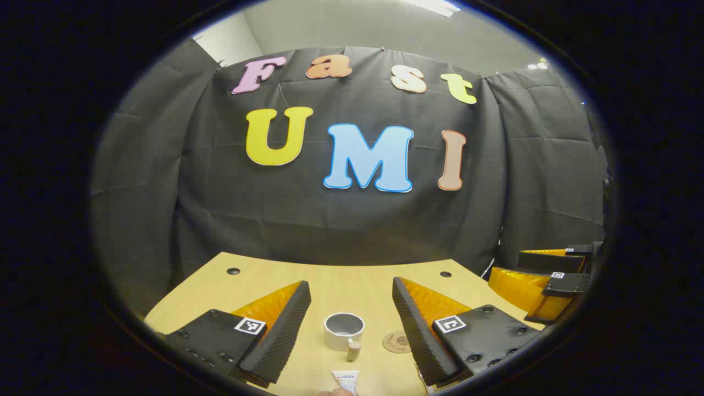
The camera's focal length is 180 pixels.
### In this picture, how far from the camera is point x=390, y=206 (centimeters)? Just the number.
70.3

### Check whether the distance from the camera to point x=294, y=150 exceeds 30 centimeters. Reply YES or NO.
YES.

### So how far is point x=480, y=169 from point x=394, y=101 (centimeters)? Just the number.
50.6

